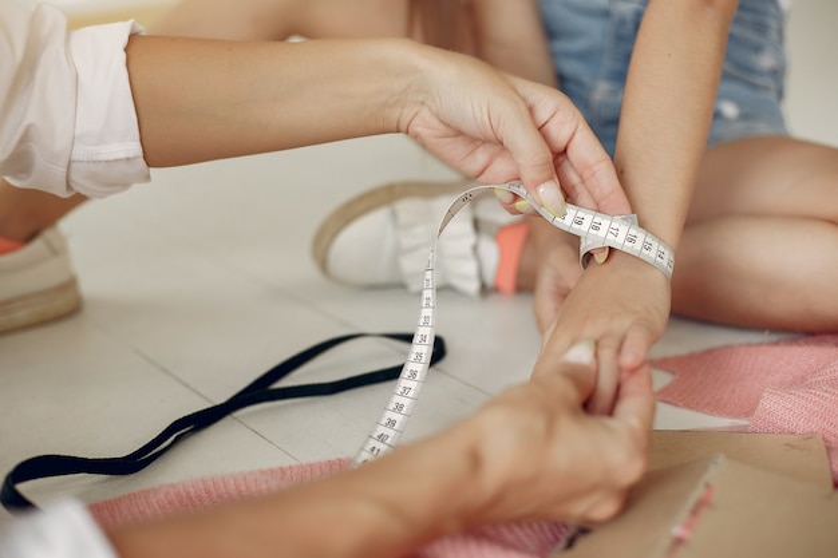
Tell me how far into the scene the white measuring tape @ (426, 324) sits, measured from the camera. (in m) 0.85 metres
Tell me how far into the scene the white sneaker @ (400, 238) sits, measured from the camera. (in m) 1.12 metres
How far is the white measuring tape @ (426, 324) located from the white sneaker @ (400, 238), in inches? 11 inches
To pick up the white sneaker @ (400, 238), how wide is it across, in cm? 8 centimetres
